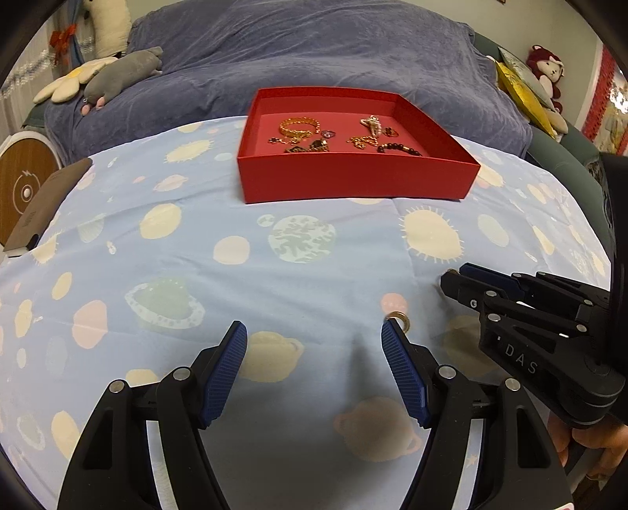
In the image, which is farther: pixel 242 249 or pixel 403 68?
pixel 403 68

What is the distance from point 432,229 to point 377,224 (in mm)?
55

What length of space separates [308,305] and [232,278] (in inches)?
2.26

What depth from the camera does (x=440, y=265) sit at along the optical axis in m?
0.18

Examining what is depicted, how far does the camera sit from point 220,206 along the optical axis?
206mm

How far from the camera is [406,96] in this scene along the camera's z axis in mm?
649

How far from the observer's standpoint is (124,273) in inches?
6.25

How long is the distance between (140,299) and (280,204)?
143 millimetres

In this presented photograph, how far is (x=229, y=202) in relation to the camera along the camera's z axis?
0.690 ft

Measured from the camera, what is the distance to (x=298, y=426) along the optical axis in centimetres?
11.3

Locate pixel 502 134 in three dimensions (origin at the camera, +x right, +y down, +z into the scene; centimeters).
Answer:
(81.5, -56.4, 70.9)

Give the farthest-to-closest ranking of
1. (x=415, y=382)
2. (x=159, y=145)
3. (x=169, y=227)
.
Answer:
(x=159, y=145) → (x=169, y=227) → (x=415, y=382)

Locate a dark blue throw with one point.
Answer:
[314,51]

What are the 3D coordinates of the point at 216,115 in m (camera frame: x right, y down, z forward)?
(-0.323, -0.482, 0.637)

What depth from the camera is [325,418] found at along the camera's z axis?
116 mm

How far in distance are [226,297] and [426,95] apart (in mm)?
916

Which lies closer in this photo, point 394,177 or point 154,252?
point 154,252

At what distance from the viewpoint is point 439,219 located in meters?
0.22
